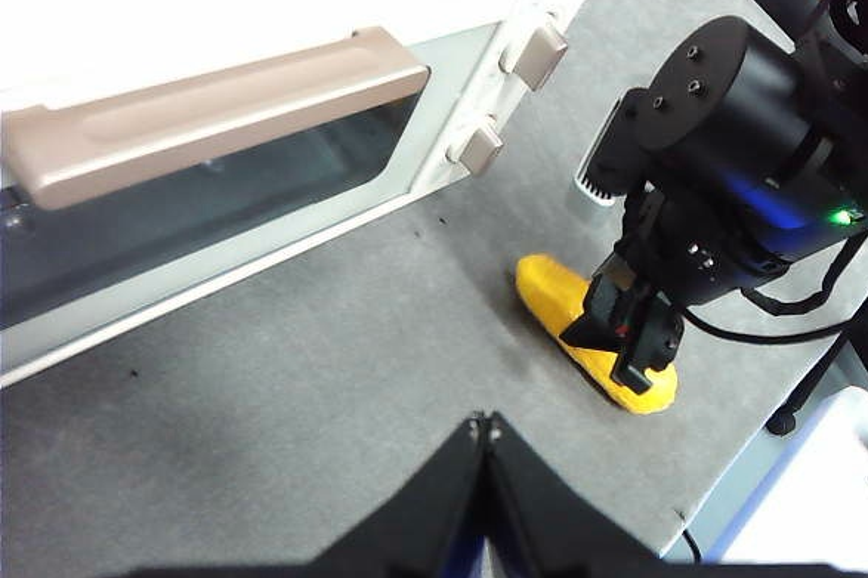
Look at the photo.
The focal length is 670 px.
what's the forward distance to the corn at x=570, y=321 from the fingertips along the gripper's axis
=> 0.290 m
Right or left: which way to slide the gripper toward the corn at x=570, y=321?
=> right
